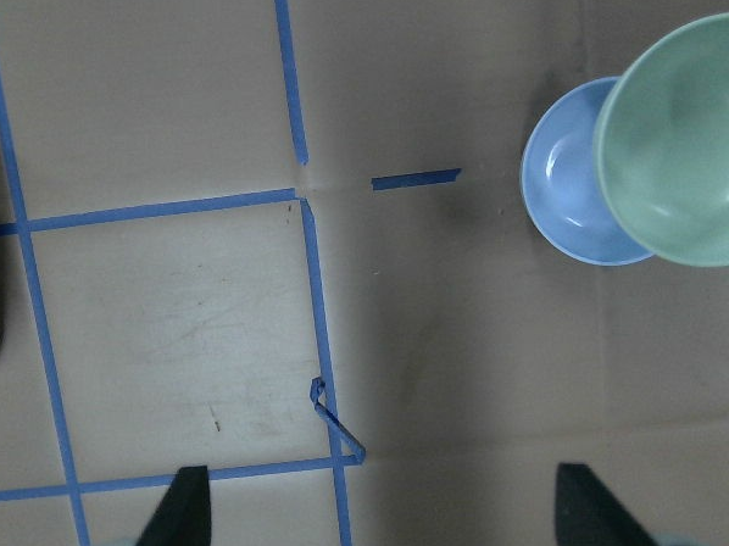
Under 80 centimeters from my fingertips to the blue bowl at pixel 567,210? Yes.
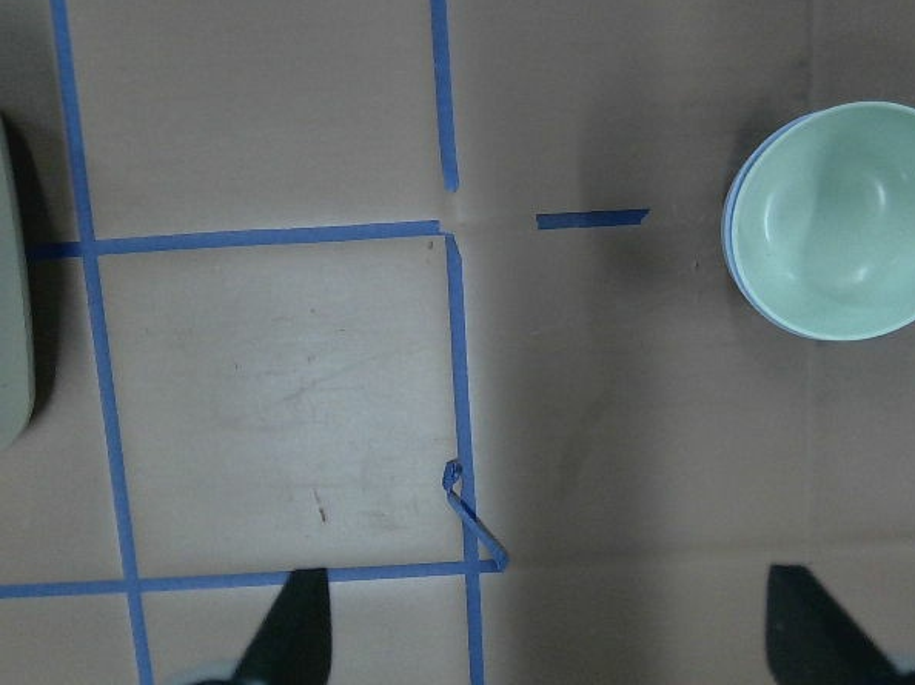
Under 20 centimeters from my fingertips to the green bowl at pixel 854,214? No.
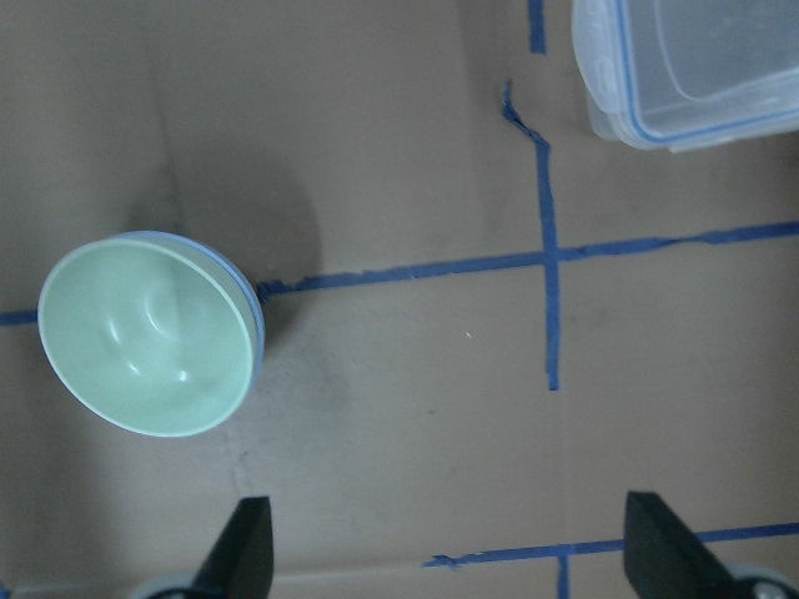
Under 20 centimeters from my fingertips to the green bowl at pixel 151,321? No.
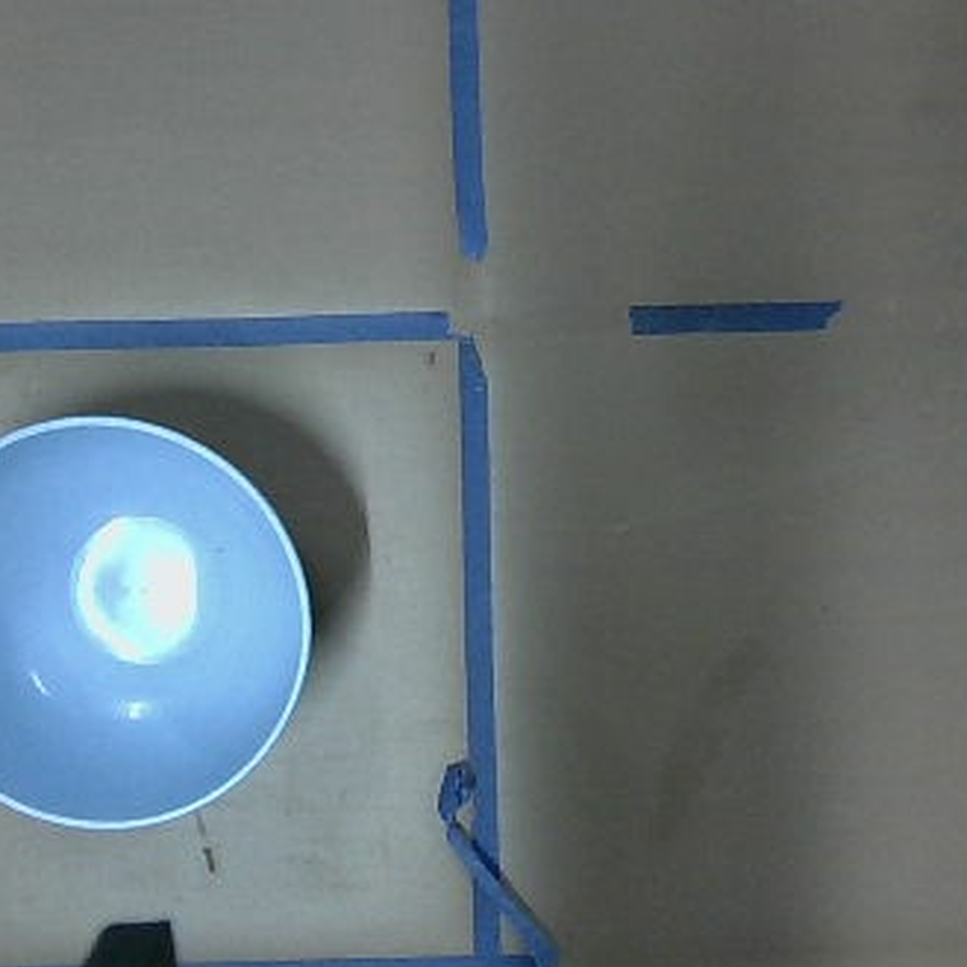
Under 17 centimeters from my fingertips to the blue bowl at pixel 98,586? No.
